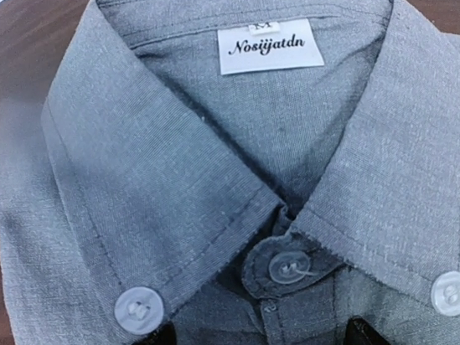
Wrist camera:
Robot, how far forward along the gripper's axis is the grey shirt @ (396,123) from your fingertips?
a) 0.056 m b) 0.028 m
b) 0.028 m
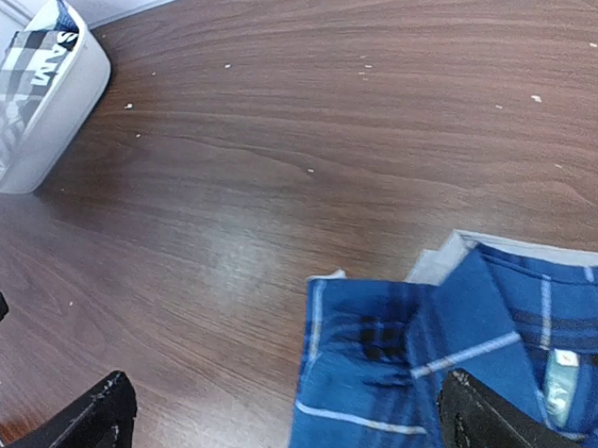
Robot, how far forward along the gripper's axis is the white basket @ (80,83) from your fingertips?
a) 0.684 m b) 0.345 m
b) 0.345 m
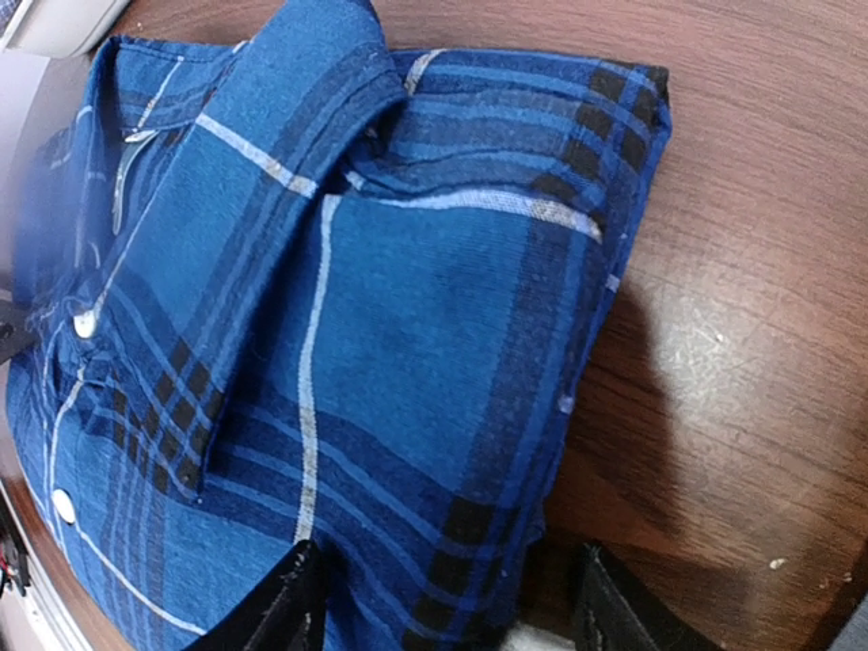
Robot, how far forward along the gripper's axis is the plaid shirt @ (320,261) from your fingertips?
0.011 m
